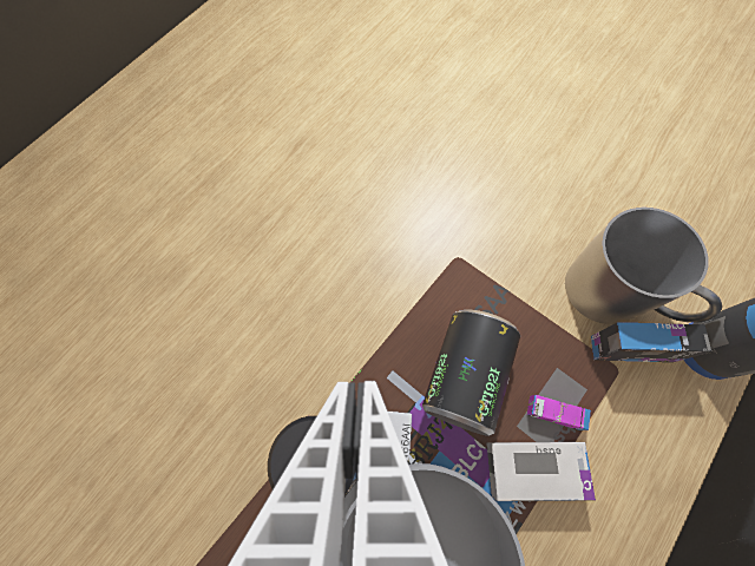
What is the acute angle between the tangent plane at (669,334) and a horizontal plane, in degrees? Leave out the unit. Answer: 0
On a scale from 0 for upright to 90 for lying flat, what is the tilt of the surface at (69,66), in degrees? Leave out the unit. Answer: 0
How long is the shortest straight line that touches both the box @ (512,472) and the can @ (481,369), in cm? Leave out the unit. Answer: 0.9
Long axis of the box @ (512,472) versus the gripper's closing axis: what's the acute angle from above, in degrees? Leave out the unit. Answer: 0
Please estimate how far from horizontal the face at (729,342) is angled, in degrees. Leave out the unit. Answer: 90
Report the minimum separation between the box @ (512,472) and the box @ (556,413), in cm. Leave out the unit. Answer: 1.3
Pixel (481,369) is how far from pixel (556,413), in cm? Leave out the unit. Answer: 10.6
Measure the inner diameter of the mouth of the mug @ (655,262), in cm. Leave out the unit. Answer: 9.1
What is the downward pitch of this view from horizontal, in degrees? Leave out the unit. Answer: 69
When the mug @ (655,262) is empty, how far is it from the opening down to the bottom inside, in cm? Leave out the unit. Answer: 10.0
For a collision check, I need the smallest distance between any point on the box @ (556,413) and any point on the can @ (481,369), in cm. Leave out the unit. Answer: 3.6
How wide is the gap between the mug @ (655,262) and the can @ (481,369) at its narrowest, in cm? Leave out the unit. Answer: 9.0
